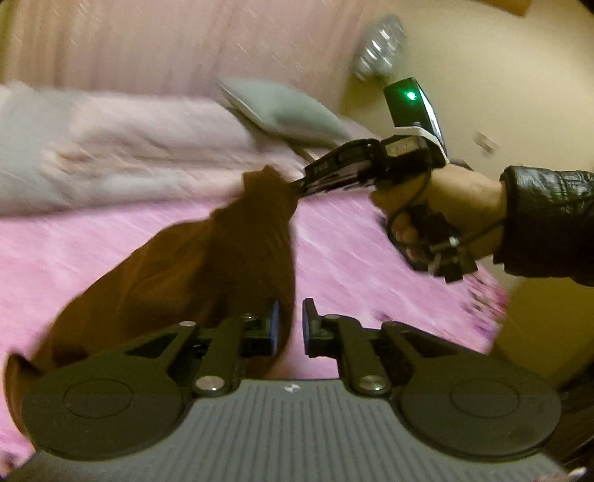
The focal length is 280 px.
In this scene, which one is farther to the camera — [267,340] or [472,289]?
[472,289]

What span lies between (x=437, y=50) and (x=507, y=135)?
809mm

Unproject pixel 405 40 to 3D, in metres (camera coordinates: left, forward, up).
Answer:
(-0.878, 1.630, 1.582)

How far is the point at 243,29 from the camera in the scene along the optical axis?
1256 millimetres

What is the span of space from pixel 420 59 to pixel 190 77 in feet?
5.360

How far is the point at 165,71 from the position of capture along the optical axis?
47.04 inches

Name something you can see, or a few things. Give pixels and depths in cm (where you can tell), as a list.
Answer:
- brown knitted garment (208, 267)
- pink curtain (167, 44): 108.9 cm
- cream wall (501, 55)
- pink bed sheet (353, 252): 82.5 cm

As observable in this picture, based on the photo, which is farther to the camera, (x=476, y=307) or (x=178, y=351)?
(x=476, y=307)

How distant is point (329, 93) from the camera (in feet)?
6.214

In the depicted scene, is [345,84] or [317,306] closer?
[317,306]

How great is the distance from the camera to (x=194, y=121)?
2.177ft

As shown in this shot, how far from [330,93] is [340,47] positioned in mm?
387

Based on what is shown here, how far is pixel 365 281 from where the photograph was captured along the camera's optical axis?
2.424 feet

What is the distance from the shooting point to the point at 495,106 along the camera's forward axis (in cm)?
132.8

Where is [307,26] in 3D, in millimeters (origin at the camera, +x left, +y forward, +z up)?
(-86, 1432, 1423)

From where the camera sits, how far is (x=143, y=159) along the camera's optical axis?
0.584 meters

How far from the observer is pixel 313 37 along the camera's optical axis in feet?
4.944

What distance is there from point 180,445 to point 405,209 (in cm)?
24.6
